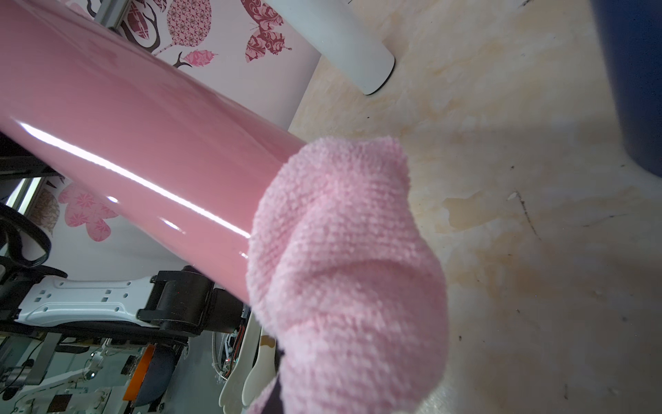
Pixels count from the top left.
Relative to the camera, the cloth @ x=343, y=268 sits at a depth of 4.9 cm.
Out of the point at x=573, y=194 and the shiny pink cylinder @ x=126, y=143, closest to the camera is the shiny pink cylinder @ x=126, y=143.
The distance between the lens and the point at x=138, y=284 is 34.3 cm.
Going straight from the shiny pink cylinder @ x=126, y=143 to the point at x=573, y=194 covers 22.7 cm.
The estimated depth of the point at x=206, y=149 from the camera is 7.3 cm.
